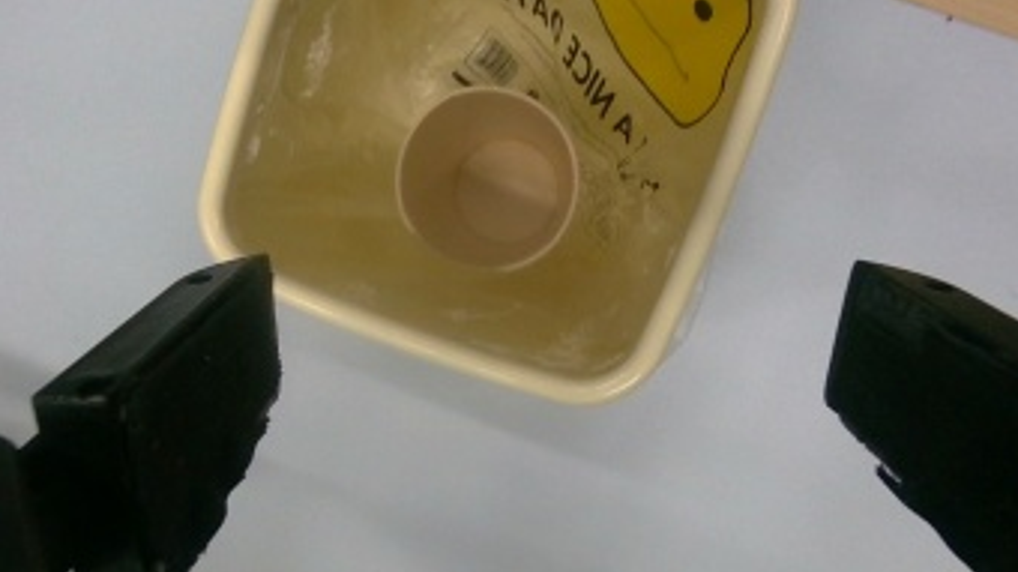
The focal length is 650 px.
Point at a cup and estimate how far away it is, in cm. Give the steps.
Position in the image: (486, 172)
Edges: (461, 262), (517, 95)
Apparent size = √((517 − 461)² + (262 − 95)²) = 176 px
Real size ≈ 8.2 cm
Depth = focal length × real size / apparent size = 650 × 8.2 / 176 = 30.3 cm
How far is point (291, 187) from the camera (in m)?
0.24
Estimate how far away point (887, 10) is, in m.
0.33
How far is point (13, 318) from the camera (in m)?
0.37
